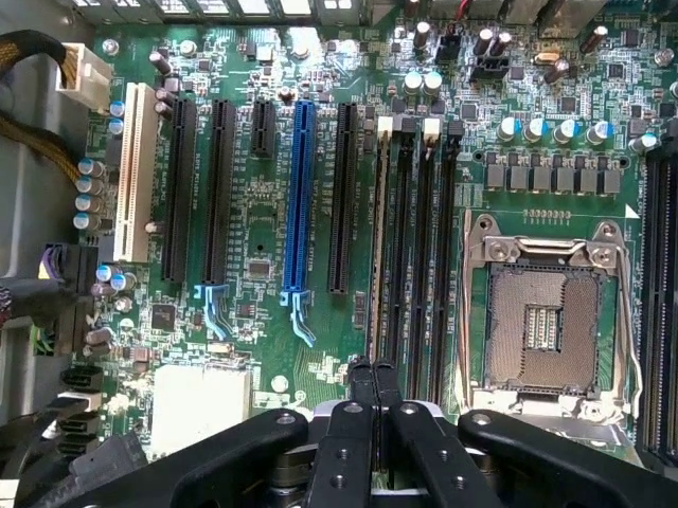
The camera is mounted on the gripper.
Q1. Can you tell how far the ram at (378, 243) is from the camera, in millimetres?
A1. around 198mm

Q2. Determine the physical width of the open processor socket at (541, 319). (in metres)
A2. around 0.076m

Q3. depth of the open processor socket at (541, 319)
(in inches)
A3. around 7.6in

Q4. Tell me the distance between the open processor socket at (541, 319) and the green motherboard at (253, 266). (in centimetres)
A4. around 13.9cm

